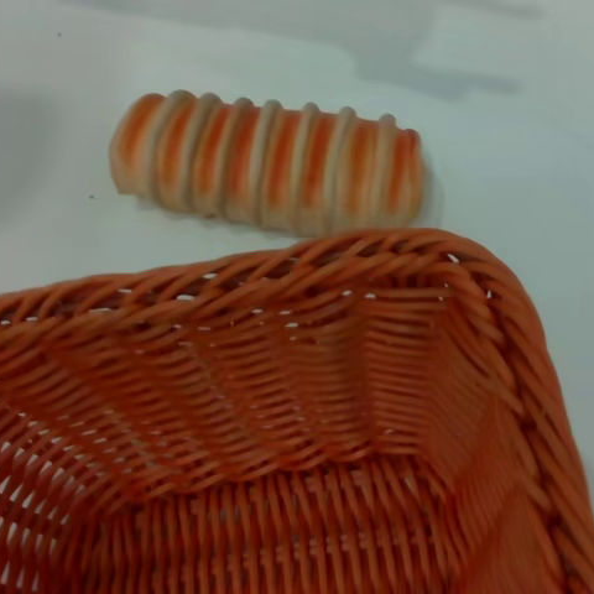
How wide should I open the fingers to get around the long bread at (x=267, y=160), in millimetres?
Approximately 56 millimetres.

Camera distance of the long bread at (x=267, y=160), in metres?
It's roughly 0.31 metres from the lens.

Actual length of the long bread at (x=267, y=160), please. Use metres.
close to 0.14 metres

